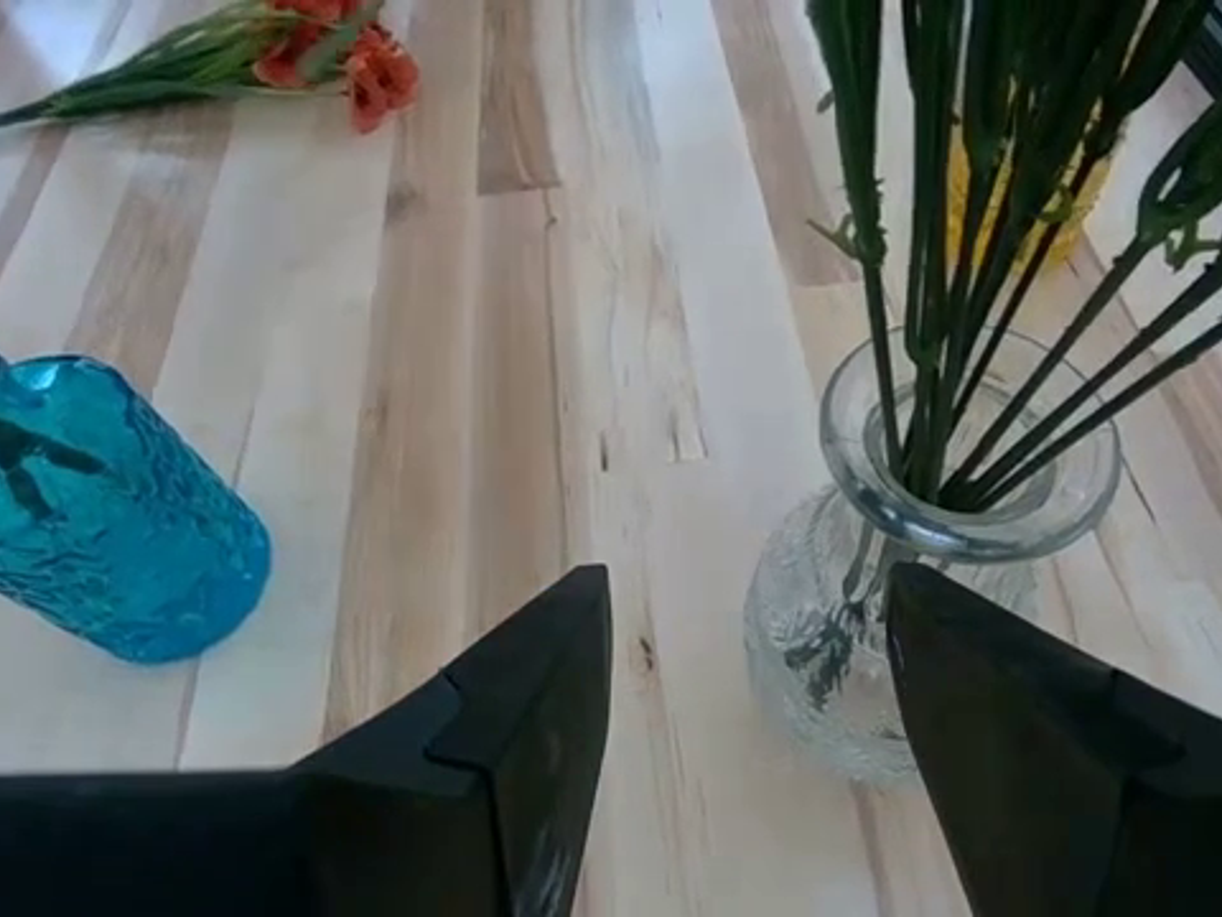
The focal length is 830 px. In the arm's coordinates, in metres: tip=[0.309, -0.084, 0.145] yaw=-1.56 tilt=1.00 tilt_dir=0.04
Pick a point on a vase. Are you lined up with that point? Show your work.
Vase: pixel (54, 492)
Where the gripper would land if lowered vertically: (735, 858)
Offset right in the image: about -0.170 m
Offset up in the image: about 0.067 m
Image right, in the arm's axes = (cos(yaw), sin(yaw)) = (cos(-1.56), sin(-1.56)) = (0.011, -1.000)
Image up, in the arm's axes = (-sin(yaw), cos(yaw)) = (1.000, 0.011)
Move = offset right * image right + offset up * image up = -0.170 * (0.011, -1.000) + 0.067 * (1.000, 0.011) = (0.065, 0.171) m
Target = tip + move = (0.309, -0.084) + (0.065, 0.171) = (0.374, 0.087) m
Length of the move = sqrt(0.065^2 + 0.171^2) = 0.183 m
Lined up (within 0.02 m)? 0.183 >= 0.02, so no
